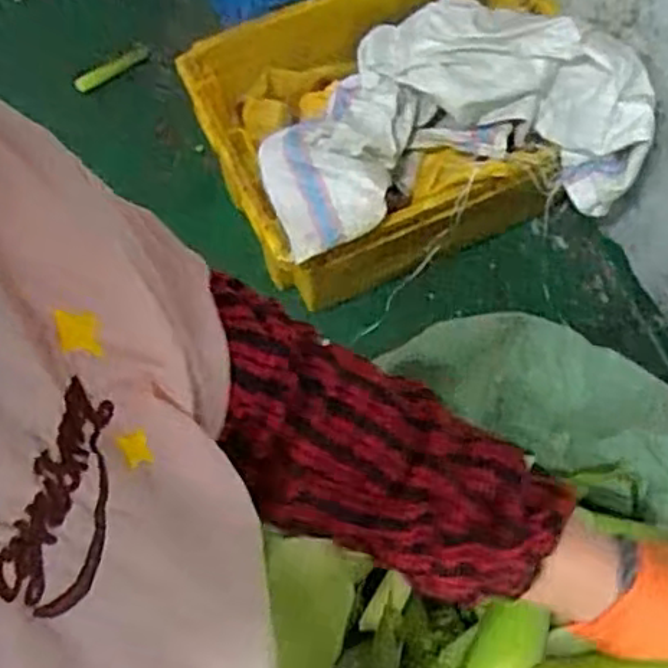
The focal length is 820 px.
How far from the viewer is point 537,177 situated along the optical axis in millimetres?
1288

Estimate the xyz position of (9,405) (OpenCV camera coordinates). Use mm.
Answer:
(-93, 20, 236)

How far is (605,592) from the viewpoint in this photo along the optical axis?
40.1 centimetres

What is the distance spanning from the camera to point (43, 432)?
24.5cm

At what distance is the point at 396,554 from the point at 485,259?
1.144 m

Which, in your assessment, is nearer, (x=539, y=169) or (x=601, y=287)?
(x=539, y=169)

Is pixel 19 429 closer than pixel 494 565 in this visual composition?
Yes

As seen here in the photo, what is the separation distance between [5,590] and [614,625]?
30.1cm

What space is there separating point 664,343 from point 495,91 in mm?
538

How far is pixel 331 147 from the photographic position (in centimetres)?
126.8

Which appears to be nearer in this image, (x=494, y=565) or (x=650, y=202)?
(x=494, y=565)

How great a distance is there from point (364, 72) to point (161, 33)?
2.328 feet

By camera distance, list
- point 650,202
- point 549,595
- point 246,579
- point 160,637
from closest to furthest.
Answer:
point 160,637
point 246,579
point 549,595
point 650,202

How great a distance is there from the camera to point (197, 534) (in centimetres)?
29.3

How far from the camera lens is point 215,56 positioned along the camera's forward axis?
138.9cm

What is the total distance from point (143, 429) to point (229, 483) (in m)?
0.045

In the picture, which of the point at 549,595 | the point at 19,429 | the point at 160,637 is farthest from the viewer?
the point at 549,595

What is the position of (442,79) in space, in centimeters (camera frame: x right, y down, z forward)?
(16.7, -38.9, 126.8)

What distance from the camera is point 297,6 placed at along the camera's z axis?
1.445m

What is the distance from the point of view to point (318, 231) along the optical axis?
1.219m

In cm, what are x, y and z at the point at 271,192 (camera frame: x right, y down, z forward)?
(-9.5, -21.6, 126.1)

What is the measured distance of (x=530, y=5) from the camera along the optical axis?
1.428 metres

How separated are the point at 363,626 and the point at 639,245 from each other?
916 mm
